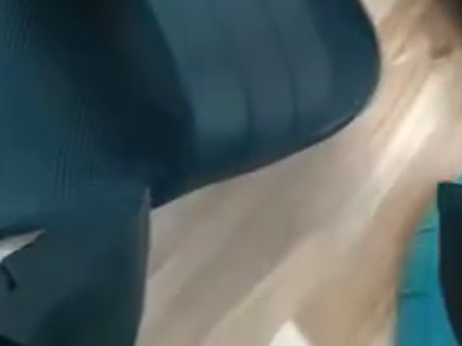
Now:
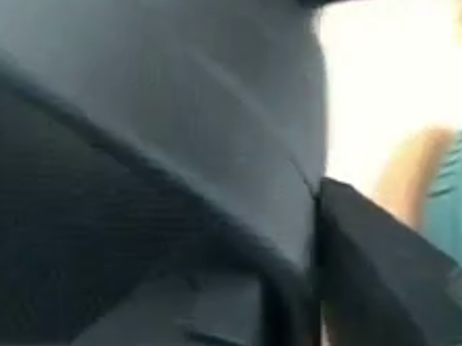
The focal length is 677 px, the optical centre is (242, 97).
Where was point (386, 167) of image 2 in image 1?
[384, 207]
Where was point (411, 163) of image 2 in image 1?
[407, 206]
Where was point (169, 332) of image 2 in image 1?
on the gripper
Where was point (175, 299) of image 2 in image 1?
on the gripper
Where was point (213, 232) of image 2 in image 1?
on the gripper
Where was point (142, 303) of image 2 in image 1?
on the gripper
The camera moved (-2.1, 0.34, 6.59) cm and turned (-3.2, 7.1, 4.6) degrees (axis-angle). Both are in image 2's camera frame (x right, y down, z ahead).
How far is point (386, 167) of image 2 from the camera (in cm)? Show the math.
Match in image 1: (384, 207)
Lens distortion: small
Corrected for the turn = (384, 207) rotated by (3.2, -7.1, -4.6) degrees = (304, 159)
Disparity in x = 304 - 386 = -82 px
Pixels from centre = 304 - 242 = 62 px
Depth = (focal length * move right - pixels from centre * move ahead) / disparity = (677 * (-2.1) - 62 * 6.59) / (-82) = (-1421.7 - 408.58) / (-82) = -1830.28 / (-82) = 22.3 cm
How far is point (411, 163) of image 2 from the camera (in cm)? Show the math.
Match in image 1: (407, 206)
Lens distortion: small
Corrected for the turn = (407, 206) rotated by (3.2, -7.1, -4.6) degrees = (326, 156)
Disparity in x = 326 - 411 = -85 px
Pixels from centre = 326 - 242 = 84 px
Depth = (focal length * move right - pixels from centre * move ahead) / disparity = (677 * (-2.1) - 84 * 6.59) / (-85) = (-1421.7 - 553.56) / (-85) = -1975.26 / (-85) = 23.2 cm
